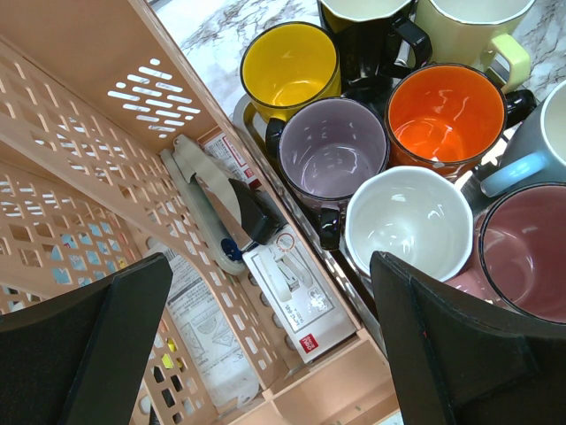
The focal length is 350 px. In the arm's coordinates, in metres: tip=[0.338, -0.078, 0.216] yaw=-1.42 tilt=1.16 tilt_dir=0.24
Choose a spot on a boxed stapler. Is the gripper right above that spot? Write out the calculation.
Boxed stapler: at (287, 292)
Where the gripper would land: (313, 288)
Error right in the image ≈ -0.022 m
Error up in the image ≈ -0.003 m
Image right, in the arm's axes = (cos(yaw), sin(yaw)) = (cos(-1.42), sin(-1.42)) = (0.150, -0.989)
Image up, in the arm's axes = (-sin(yaw), cos(yaw)) = (0.989, 0.150)
Move = error right * image right + error up * image up = -0.022 * (0.150, -0.989) + (-0.003) * (0.989, 0.150) = (-0.006, 0.021) m
Target = tip + move = (0.338, -0.078) + (-0.006, 0.021) = (0.332, -0.057) m
Length of the move = sqrt((-0.006)^2 + 0.021^2) = 0.022 m
Lined up (within 0.02 m)? 0.022 >= 0.02, so no
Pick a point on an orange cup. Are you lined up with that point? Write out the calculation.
Orange cup: at (445, 111)
Where the gripper would land: (313, 288)
Error right in the image ≈ 0.127 m
Error up in the image ≈ 0.158 m
Image right, in the arm's axes = (cos(yaw), sin(yaw)) = (cos(-1.42), sin(-1.42)) = (0.150, -0.989)
Image up, in the arm's axes = (-sin(yaw), cos(yaw)) = (0.989, 0.150)
Move = error right * image right + error up * image up = 0.127 * (0.150, -0.989) + 0.158 * (0.989, 0.150) = (0.175, -0.102) m
Target = tip + move = (0.338, -0.078) + (0.175, -0.102) = (0.513, -0.180) m
Length of the move = sqrt(0.175^2 + (-0.102)^2) = 0.203 m
Lined up (within 0.02 m)? 0.203 >= 0.02, so no
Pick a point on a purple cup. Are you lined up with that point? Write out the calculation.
Purple cup: at (333, 150)
Where the gripper would land: (313, 288)
Error right in the image ≈ 0.023 m
Error up in the image ≈ 0.138 m
Image right, in the arm's axes = (cos(yaw), sin(yaw)) = (cos(-1.42), sin(-1.42)) = (0.150, -0.989)
Image up, in the arm's axes = (-sin(yaw), cos(yaw)) = (0.989, 0.150)
Move = error right * image right + error up * image up = 0.023 * (0.150, -0.989) + 0.138 * (0.989, 0.150) = (0.140, -0.002) m
Target = tip + move = (0.338, -0.078) + (0.140, -0.002) = (0.478, -0.080) m
Length of the move = sqrt(0.140^2 + (-0.002)^2) = 0.140 m
Lined up (within 0.02 m)? 0.140 >= 0.02, so no
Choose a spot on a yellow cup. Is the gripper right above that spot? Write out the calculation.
Yellow cup: at (289, 66)
Where the gripper would land: (313, 288)
Error right in the image ≈ -0.017 m
Error up in the image ≈ 0.223 m
Image right, in the arm's axes = (cos(yaw), sin(yaw)) = (cos(-1.42), sin(-1.42)) = (0.150, -0.989)
Image up, in the arm's axes = (-sin(yaw), cos(yaw)) = (0.989, 0.150)
Move = error right * image right + error up * image up = -0.017 * (0.150, -0.989) + 0.223 * (0.989, 0.150) = (0.218, 0.050) m
Target = tip + move = (0.338, -0.078) + (0.218, 0.050) = (0.556, -0.028) m
Length of the move = sqrt(0.218^2 + 0.050^2) = 0.224 m
Lined up (within 0.02 m)? 0.224 >= 0.02, so no
